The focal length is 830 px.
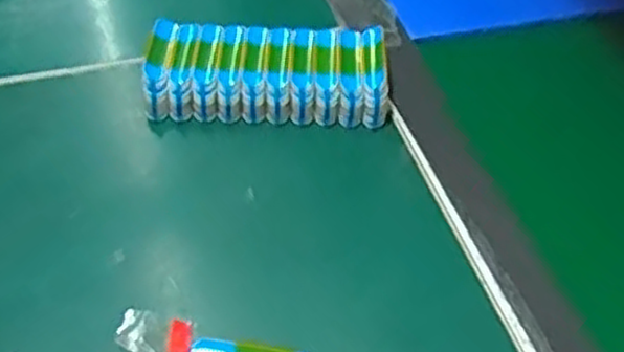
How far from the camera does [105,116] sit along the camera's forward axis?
0.538 m

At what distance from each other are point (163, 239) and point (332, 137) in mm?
129

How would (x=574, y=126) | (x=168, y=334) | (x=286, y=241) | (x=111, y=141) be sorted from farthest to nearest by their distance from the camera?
(x=574, y=126) → (x=111, y=141) → (x=286, y=241) → (x=168, y=334)

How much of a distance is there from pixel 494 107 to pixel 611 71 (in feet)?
0.342

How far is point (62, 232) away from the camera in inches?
18.17

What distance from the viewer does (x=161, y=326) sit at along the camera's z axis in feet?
1.374

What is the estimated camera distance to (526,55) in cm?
69.8

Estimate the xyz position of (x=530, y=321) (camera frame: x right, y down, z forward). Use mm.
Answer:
(113, 75, 431)

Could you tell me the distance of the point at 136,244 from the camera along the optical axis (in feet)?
1.509

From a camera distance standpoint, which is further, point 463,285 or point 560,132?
point 560,132

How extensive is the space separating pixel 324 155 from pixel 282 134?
0.102 feet

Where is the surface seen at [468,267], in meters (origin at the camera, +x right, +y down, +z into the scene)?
(0.086, 0.050, 0.456)

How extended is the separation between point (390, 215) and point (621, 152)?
369 millimetres

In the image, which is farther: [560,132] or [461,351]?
[560,132]

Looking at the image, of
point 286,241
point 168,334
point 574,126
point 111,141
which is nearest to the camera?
point 168,334

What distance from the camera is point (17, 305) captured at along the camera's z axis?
1.413ft

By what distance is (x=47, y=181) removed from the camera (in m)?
0.489

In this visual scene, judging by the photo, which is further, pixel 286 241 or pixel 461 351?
pixel 286 241

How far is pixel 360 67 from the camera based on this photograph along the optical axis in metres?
0.532

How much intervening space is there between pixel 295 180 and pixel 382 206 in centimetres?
5.6

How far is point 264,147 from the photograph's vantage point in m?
0.522

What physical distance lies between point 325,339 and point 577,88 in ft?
1.353

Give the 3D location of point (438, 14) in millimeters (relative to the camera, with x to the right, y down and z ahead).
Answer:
(95, -122, 627)
